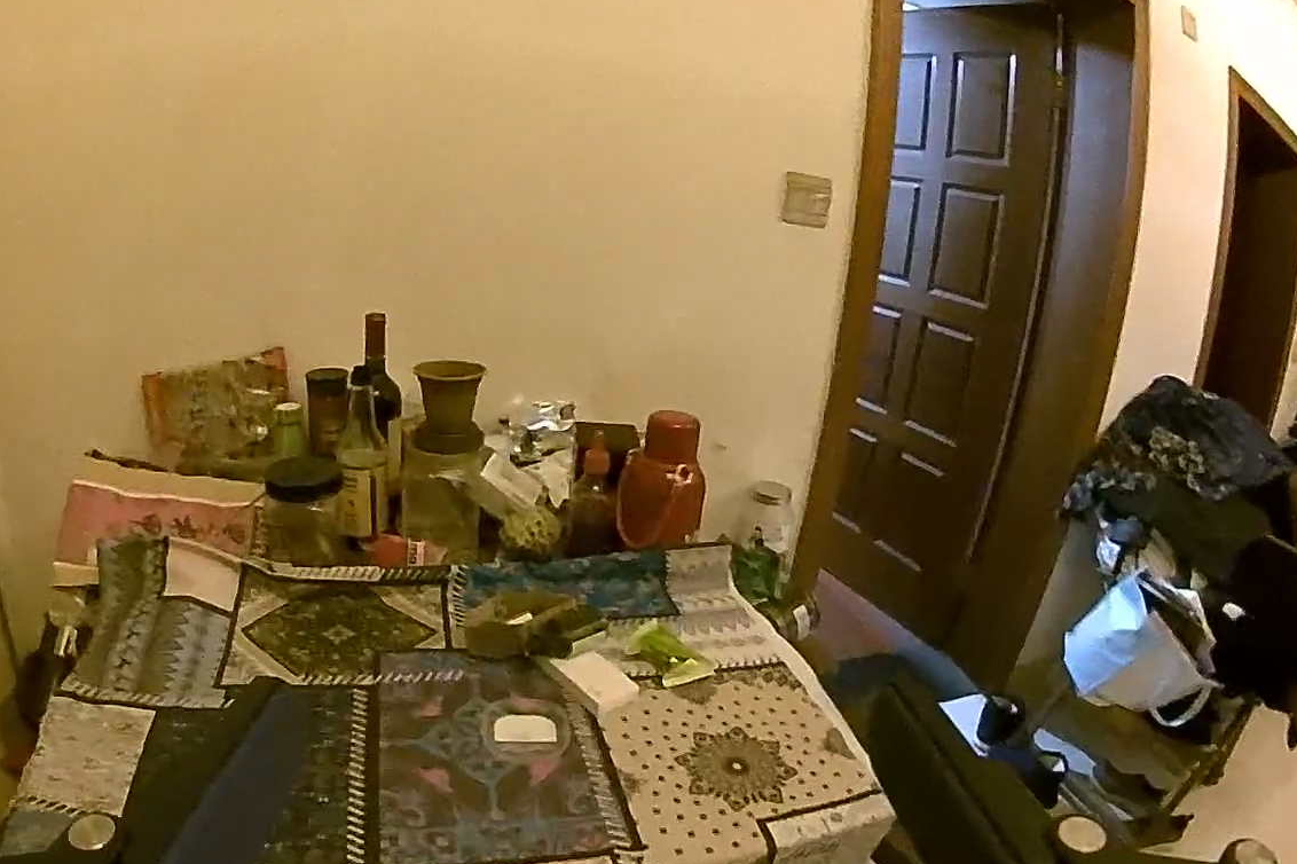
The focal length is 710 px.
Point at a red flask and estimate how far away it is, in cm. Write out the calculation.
Pixel: (662, 481)
Endpoints: (660, 410), (660, 547)
Apparent size = 547 - 410 = 137 px
Physical size ≈ 15.5 cm
Depth = focal length · physical size / apparent size = 710 · 15.5 / 137 = 80.3 cm
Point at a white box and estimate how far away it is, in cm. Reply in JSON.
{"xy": [594, 682], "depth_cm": 62.9}
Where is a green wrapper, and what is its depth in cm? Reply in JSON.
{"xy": [668, 653], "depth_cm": 68.1}
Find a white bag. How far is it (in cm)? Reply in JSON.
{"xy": [1130, 651], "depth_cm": 109.0}
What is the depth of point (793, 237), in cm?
105.3
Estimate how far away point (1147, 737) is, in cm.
110.6
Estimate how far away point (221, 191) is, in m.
0.824
